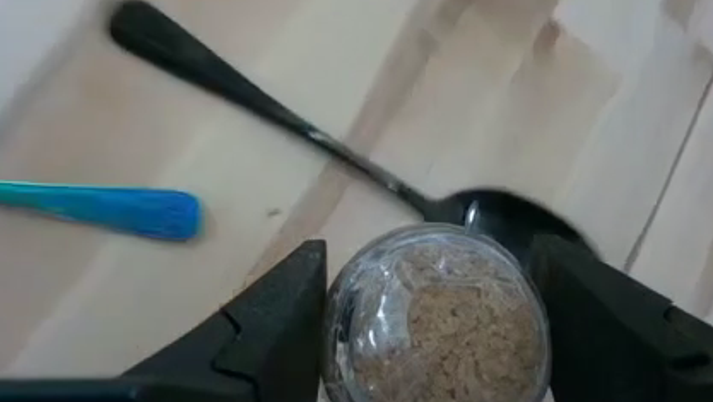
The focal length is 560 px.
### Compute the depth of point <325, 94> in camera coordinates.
Approx. 210 mm.

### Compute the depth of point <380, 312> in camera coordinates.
Approx. 86 mm.

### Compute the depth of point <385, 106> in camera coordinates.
Approx. 215 mm.

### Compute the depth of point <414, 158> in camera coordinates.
Approx. 215 mm.

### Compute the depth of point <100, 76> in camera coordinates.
Approx. 191 mm.

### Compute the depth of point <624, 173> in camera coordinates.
Approx. 238 mm.

